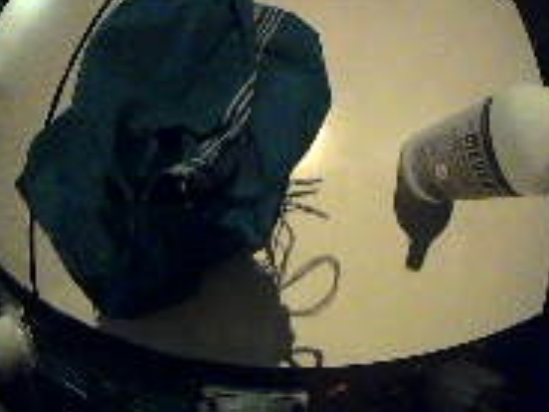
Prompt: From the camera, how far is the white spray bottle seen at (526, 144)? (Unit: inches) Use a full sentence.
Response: The camera sees the white spray bottle seen at (526, 144) at a depth of 2.7 in.

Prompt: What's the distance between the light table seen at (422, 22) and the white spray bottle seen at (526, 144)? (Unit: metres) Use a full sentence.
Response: The straight-line distance between the light table seen at (422, 22) and the white spray bottle seen at (526, 144) is 0.285 m.

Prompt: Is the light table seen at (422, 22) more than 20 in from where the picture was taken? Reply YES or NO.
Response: NO.

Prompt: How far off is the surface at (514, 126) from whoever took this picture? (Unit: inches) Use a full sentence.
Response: Measured from the camera, the surface at (514, 126) is 2.9 in away.

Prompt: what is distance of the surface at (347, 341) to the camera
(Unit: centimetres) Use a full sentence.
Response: The camera is separated from the surface at (347, 341) by 20.3 cm.

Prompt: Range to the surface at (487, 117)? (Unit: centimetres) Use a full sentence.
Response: The surface at (487, 117) sits 9.3 cm from the camera.

